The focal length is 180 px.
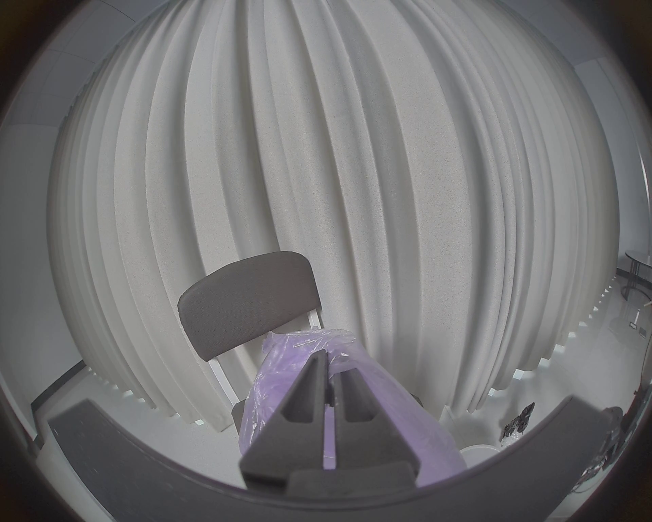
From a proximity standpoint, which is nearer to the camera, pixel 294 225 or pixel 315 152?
pixel 315 152

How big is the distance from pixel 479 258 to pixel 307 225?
49.1 centimetres

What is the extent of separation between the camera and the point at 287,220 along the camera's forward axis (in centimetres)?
52.6

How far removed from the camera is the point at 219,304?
0.39m

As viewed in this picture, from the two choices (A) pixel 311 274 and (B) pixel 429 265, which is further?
(A) pixel 311 274

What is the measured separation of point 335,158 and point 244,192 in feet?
0.89

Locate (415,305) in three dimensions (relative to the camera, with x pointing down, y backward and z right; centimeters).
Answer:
(12.5, -46.3, 25.7)

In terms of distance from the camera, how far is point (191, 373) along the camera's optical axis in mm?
518

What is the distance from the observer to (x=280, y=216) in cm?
53.0

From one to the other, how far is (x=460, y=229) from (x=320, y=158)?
1.298 feet

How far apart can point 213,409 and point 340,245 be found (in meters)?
0.91

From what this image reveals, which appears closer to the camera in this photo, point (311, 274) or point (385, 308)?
point (385, 308)

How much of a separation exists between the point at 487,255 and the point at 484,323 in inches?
8.29

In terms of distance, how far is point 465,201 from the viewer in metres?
0.34

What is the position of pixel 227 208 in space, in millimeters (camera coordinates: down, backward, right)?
(-146, -440, -273)

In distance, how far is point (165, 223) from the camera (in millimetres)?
404

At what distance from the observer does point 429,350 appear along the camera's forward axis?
0.49 m

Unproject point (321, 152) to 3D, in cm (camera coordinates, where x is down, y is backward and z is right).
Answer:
(-28.0, -41.1, -1.1)

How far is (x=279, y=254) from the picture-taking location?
20.12 inches

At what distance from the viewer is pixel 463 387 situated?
47.5 cm

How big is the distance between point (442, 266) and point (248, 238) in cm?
54.3
